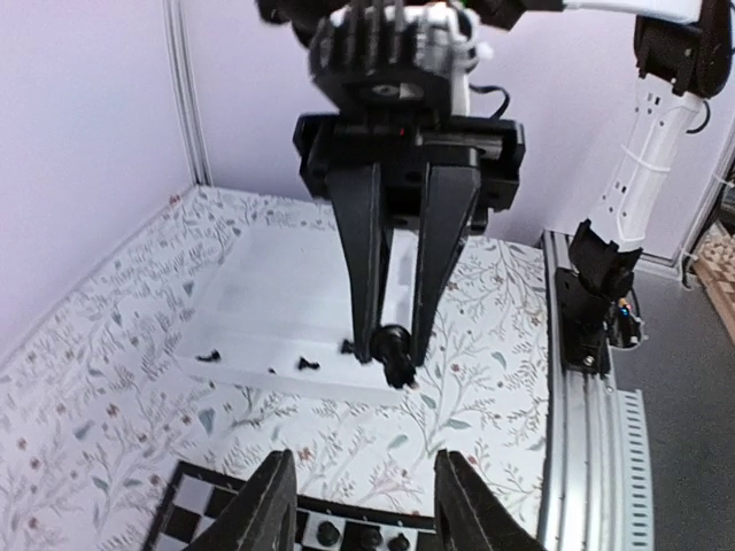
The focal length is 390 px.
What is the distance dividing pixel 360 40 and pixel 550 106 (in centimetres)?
59.3

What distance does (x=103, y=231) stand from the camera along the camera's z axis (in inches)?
23.54

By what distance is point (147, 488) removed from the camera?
0.31 metres

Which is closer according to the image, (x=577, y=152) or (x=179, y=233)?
(x=577, y=152)

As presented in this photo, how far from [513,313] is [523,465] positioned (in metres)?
0.22

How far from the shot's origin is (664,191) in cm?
53.7

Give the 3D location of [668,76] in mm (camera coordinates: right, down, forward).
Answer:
(295, -188, 268)

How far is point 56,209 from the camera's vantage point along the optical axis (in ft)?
1.60

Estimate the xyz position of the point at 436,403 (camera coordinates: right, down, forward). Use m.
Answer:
(0.079, 0.145, 0.405)

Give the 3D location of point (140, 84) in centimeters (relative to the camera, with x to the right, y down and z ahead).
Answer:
(-41.7, -34.6, 59.3)

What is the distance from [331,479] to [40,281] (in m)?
0.54

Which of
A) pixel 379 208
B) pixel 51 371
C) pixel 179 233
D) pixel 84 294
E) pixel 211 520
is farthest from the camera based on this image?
pixel 179 233

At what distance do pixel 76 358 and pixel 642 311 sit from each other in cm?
83.1

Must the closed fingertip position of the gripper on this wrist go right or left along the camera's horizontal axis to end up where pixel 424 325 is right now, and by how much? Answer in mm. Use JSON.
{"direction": "right", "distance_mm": 22}

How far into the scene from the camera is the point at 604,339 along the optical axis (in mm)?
456

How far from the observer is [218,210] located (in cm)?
70.1

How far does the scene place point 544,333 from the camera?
0.48 meters

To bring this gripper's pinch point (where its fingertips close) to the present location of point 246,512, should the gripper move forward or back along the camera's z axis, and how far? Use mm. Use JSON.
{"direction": "back", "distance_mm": 31}

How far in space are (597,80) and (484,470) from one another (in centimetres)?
57.4

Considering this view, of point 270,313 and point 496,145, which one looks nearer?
point 496,145

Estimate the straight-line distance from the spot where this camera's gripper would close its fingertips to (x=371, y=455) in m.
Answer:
0.29

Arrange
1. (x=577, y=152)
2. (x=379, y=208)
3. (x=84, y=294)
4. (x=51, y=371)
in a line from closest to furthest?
(x=379, y=208), (x=51, y=371), (x=84, y=294), (x=577, y=152)

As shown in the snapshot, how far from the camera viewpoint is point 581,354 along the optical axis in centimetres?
44.0

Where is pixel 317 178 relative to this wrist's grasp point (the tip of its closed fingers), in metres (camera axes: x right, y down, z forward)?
(-0.020, -0.091, 0.069)

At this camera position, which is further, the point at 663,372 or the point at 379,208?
the point at 663,372

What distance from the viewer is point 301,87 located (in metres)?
0.65
